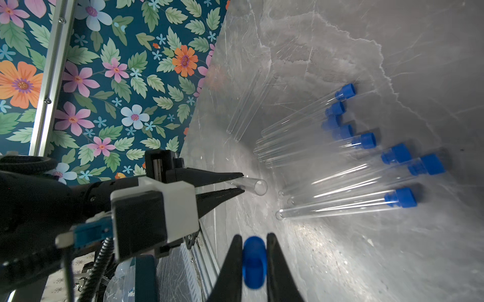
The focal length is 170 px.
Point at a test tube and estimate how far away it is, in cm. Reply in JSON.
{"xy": [387, 199], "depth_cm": 15.5}
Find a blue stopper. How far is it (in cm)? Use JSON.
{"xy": [254, 256], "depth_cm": 8.3}
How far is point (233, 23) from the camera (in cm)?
53.8
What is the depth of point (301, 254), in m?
0.216
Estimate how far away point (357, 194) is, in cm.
18.2
